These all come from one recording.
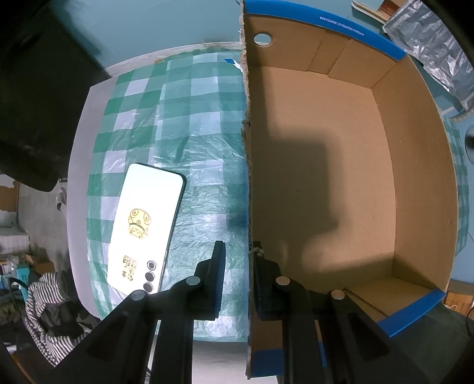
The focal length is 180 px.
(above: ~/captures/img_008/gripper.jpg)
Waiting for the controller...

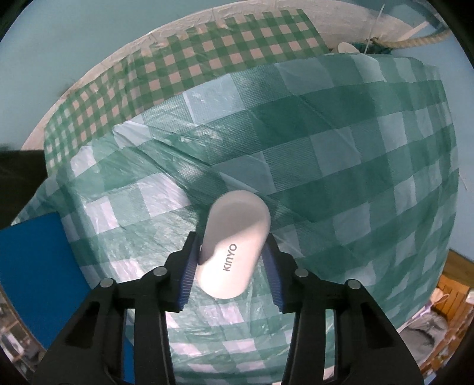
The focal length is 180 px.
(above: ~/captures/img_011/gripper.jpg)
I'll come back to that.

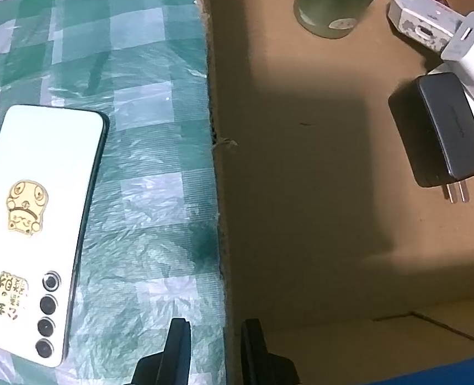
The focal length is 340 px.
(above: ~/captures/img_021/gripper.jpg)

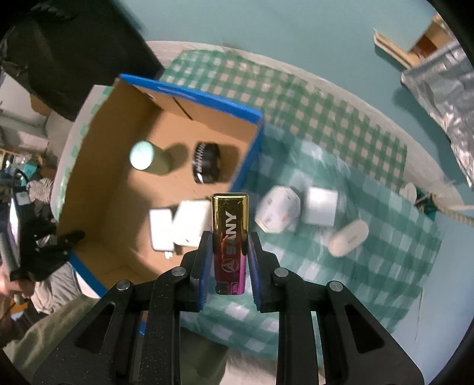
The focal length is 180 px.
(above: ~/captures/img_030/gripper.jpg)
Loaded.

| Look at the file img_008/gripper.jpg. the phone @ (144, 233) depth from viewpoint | 179 millimeters. |
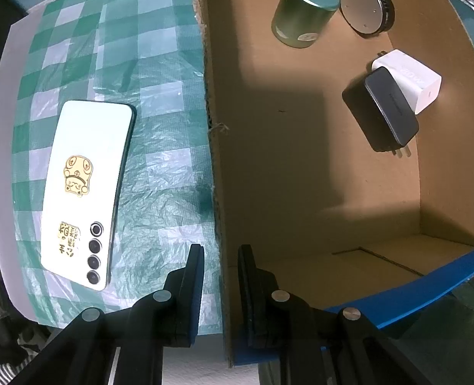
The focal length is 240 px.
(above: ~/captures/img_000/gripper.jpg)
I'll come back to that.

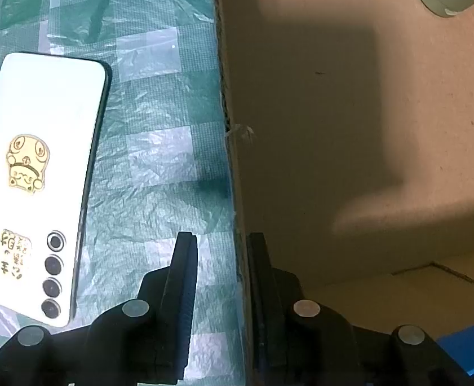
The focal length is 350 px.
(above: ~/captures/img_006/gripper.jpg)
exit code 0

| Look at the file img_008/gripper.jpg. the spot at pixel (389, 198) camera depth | 186 millimeters. |
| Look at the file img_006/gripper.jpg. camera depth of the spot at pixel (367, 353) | 72 millimeters. |
